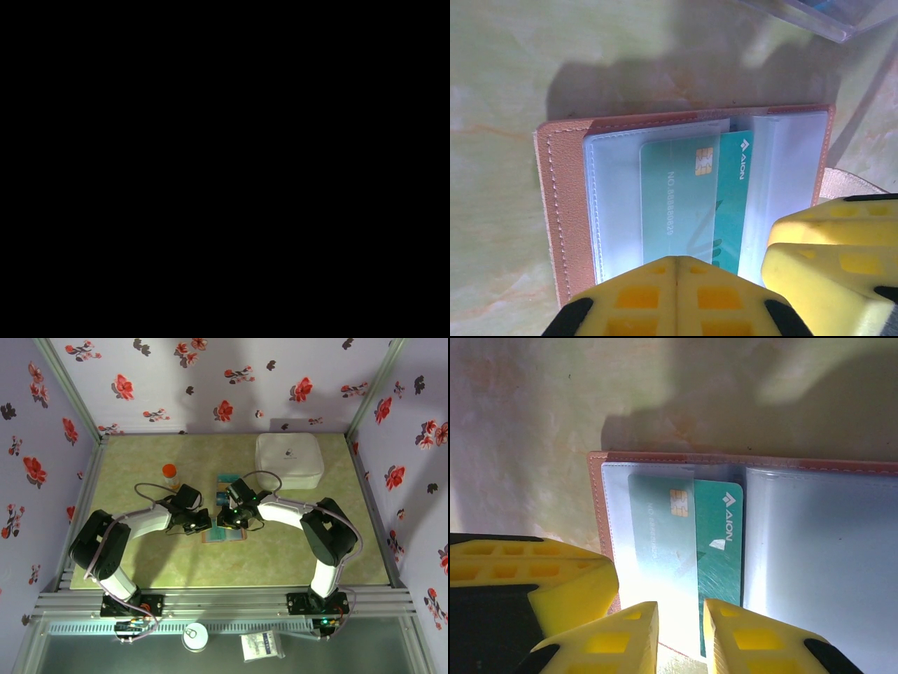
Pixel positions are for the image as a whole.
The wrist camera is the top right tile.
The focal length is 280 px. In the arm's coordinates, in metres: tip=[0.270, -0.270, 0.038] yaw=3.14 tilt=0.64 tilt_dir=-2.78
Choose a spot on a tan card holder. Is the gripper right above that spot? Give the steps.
Tan card holder: at (555, 210)
Going straight down, the gripper lands at: (655, 235)
Gap right in the image ≈ -0.033 m
Gap up in the image ≈ 0.015 m
Image right, in the arm's axes = (cos(yaw), sin(yaw)) = (cos(3.14), sin(3.14)) = (-1.000, 0.002)
Image up, in the arm's axes = (-sin(yaw), cos(yaw)) = (-0.002, -1.000)
Move = gap right * image right + gap up * image up = -0.033 * (-1.000, 0.002) + 0.015 * (-0.002, -1.000) = (0.033, -0.015) m
New position = tip + move = (0.270, -0.270) + (0.033, -0.015) = (0.303, -0.285) m
Length of the move = sqrt(0.033^2 + (-0.015)^2) = 0.036 m
Lined up (within 0.02 m)? 0.036 >= 0.02, so no
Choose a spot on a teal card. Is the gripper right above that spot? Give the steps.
Teal card: at (681, 203)
Going straight down, the gripper lands at: (655, 235)
Gap right in the image ≈ 0.012 m
Gap up in the image ≈ 0.011 m
Image right, in the arm's axes = (cos(yaw), sin(yaw)) = (cos(3.14), sin(3.14)) = (-1.000, 0.002)
Image up, in the arm's axes = (-sin(yaw), cos(yaw)) = (-0.002, -1.000)
Move = gap right * image right + gap up * image up = 0.012 * (-1.000, 0.002) + 0.011 * (-0.002, -1.000) = (-0.012, -0.011) m
New position = tip + move = (0.270, -0.270) + (-0.012, -0.011) = (0.258, -0.281) m
Length of the move = sqrt((-0.012)^2 + (-0.011)^2) = 0.016 m
Lined up (within 0.02 m)? 0.016 < 0.02, so yes
